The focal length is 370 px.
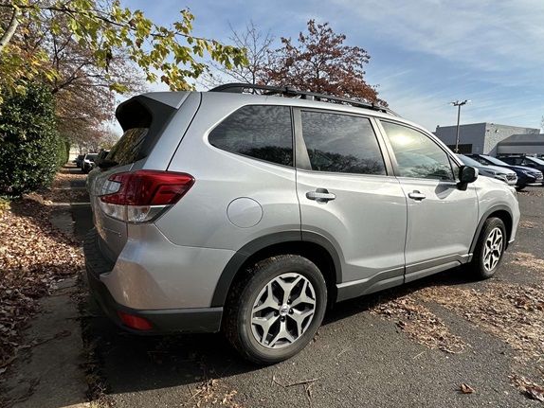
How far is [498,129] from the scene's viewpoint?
63658 mm

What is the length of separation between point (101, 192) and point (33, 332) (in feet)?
5.09

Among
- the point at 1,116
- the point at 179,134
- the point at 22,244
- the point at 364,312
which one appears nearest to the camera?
the point at 179,134

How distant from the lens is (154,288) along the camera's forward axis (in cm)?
211

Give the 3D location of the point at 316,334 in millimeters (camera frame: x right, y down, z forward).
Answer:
(366, 1083, 3039)

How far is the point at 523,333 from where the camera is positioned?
3.04 metres

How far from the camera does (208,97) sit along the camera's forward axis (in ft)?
8.03

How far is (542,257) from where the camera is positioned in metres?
5.44

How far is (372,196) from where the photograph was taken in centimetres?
290

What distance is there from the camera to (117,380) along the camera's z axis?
2.44m

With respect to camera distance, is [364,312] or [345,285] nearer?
[345,285]

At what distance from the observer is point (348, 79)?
47.7 ft

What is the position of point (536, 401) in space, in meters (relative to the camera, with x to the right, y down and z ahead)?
(1.64, 1.23, 2.22)

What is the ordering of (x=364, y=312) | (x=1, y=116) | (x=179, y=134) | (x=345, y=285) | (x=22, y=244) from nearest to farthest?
(x=179, y=134)
(x=345, y=285)
(x=364, y=312)
(x=22, y=244)
(x=1, y=116)

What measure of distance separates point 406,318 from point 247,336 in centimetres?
167

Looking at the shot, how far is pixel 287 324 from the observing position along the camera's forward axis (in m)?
2.61

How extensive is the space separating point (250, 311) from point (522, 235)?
675 cm

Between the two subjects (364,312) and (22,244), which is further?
(22,244)

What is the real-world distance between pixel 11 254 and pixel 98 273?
3.31 metres

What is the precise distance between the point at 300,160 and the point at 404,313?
1861 mm

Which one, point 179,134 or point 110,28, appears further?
point 110,28

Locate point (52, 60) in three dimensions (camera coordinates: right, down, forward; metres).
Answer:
(-8.61, -5.66, 15.00)

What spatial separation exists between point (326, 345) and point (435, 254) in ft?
4.72
